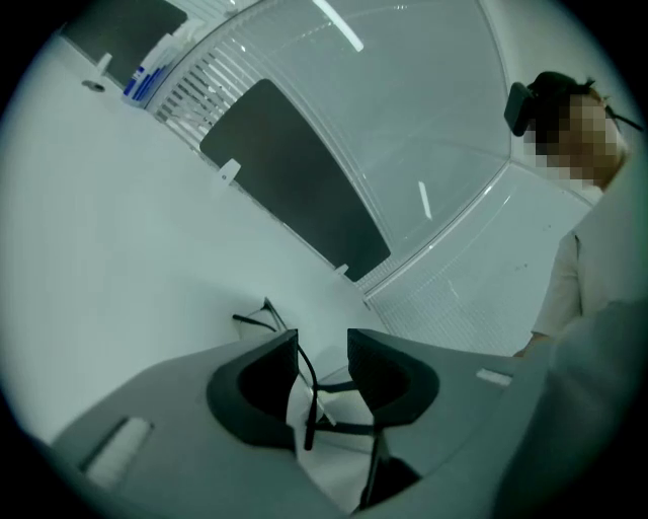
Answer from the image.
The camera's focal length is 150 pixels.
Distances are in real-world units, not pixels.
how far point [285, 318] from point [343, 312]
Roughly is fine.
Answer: About 261 millimeters.
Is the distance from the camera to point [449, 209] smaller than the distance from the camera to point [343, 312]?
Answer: No.
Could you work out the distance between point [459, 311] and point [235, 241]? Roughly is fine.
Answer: About 985 millimeters.
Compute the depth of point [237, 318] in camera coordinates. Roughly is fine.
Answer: About 154 millimeters.
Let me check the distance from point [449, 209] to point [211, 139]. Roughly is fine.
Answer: About 1115 millimeters.
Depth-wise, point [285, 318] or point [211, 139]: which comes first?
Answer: Point [285, 318].
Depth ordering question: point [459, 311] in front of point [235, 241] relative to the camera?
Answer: No.
